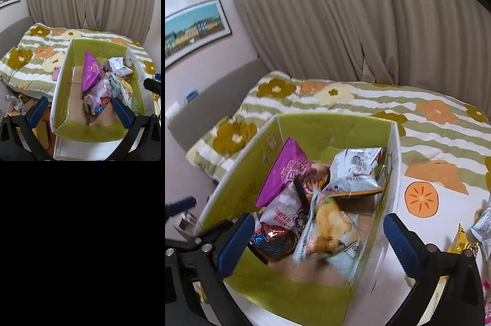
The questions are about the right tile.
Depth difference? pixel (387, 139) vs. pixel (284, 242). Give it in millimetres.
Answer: about 53 mm
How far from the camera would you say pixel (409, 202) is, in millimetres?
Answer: about 249 mm
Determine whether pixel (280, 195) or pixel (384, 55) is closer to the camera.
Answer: pixel (280, 195)
